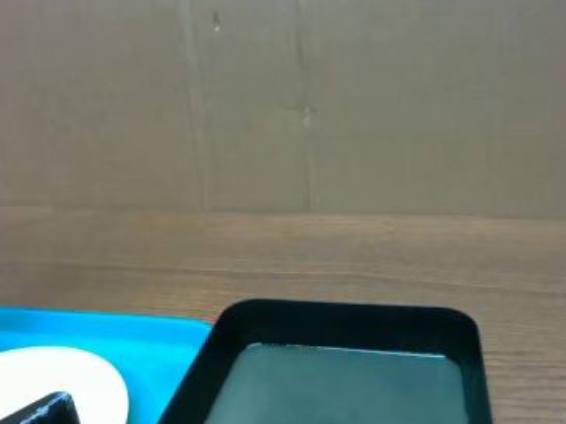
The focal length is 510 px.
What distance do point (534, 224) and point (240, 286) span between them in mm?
343

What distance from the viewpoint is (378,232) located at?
57.9 centimetres

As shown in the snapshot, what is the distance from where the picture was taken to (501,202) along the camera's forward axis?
1.912 feet

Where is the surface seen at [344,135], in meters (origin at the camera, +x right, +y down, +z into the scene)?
(0.075, -0.091, 0.605)

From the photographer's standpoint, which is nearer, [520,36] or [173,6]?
[520,36]

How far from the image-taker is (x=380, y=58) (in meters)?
0.56

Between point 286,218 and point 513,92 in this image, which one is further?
point 286,218

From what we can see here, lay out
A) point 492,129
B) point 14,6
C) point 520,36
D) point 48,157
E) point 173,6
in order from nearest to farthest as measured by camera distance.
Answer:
point 520,36
point 492,129
point 173,6
point 14,6
point 48,157

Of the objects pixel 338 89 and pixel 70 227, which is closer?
pixel 338 89

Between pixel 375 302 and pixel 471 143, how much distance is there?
239 mm

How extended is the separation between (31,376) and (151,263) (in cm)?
20.6

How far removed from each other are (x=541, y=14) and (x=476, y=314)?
31.9 cm

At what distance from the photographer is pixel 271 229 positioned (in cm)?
61.5

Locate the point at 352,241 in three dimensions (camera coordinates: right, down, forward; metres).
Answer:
(0.079, 0.034, 0.564)

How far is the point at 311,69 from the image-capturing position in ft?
1.93

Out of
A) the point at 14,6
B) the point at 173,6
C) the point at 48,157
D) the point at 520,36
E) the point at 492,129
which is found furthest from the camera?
the point at 48,157

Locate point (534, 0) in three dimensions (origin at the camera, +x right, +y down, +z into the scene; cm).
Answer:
(25.6, -21.5, 50.2)

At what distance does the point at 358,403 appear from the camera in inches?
13.13

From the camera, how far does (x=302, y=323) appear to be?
38.7 cm

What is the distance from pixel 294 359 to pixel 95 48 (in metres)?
0.48

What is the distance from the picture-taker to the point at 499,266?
484 mm

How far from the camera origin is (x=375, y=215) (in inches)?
24.63

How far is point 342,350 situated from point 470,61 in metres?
0.35
